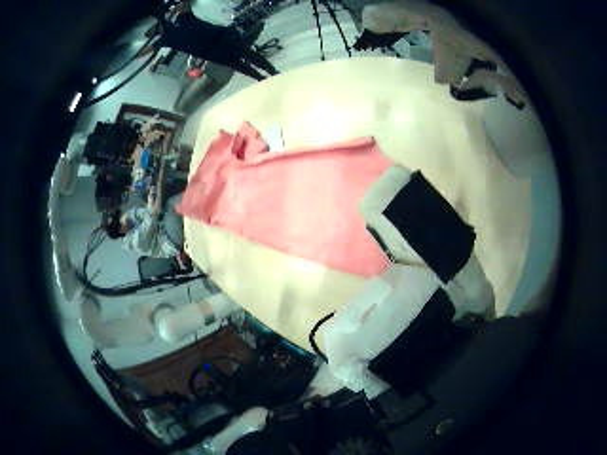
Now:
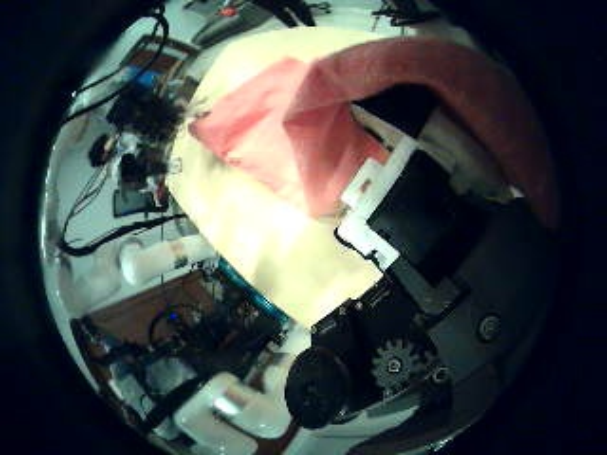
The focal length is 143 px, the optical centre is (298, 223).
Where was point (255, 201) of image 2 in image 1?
[259, 258]
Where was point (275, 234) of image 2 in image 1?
[282, 283]
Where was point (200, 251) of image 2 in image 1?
[225, 307]
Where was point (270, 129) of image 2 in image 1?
[253, 196]
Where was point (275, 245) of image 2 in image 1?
[285, 293]
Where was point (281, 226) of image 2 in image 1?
[285, 275]
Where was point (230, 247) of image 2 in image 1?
[249, 300]
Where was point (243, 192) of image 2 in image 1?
[248, 251]
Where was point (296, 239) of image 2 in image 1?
[300, 285]
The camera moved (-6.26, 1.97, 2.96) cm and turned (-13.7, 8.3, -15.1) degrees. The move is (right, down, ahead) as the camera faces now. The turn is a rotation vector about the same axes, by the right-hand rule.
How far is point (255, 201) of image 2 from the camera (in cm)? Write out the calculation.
Match in image 1: (259, 258)
Lens distortion: small
Without the rotation = (259, 258) rotated by (13.7, -8.3, 15.1) degrees = (233, 210)
Disparity in x = 233 − 255 = -22 px
Pixels from centre = 233 − 298 = -65 px
Depth = (focal length × move right − pixels from centre × move ahead) ÷ disparity = (143 × (-6.26) − (-65) × 2.96) ÷ (-22) = (-895.18 − (-192.4)) ÷ (-22) = -702.78 ÷ (-22) = 31.9 cm
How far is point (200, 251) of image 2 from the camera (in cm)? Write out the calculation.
Match in image 1: (225, 307)
Lens distortion: too large to triangulate
Estimated depth ≈ 41.2 cm
